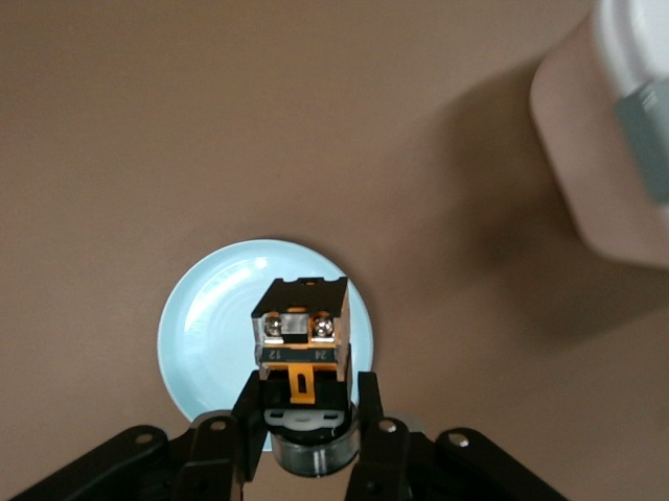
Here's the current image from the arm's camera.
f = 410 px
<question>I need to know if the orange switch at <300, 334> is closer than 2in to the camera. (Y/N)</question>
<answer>N</answer>
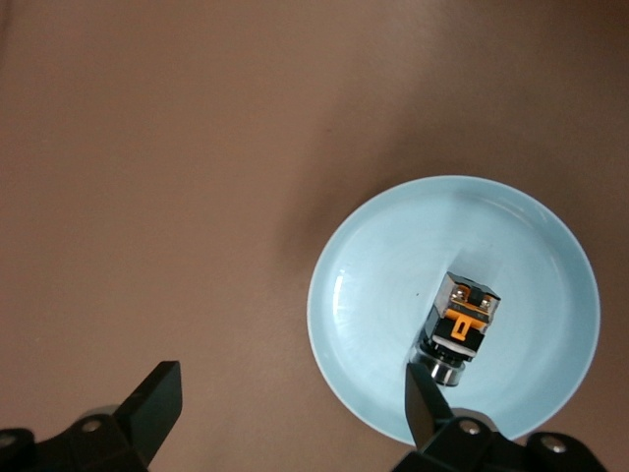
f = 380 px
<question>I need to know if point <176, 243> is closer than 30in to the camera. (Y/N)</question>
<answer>Y</answer>
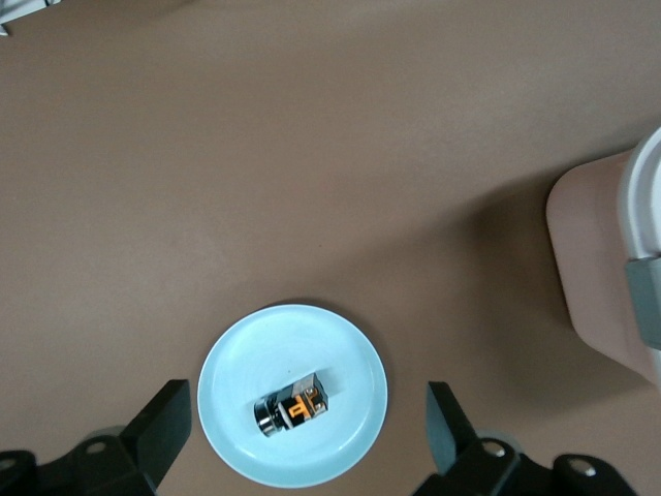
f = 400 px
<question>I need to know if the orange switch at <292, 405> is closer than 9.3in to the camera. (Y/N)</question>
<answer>N</answer>
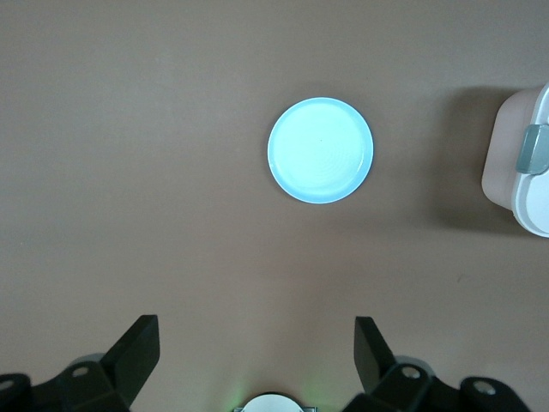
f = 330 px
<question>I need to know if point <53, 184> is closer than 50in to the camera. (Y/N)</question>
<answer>Y</answer>
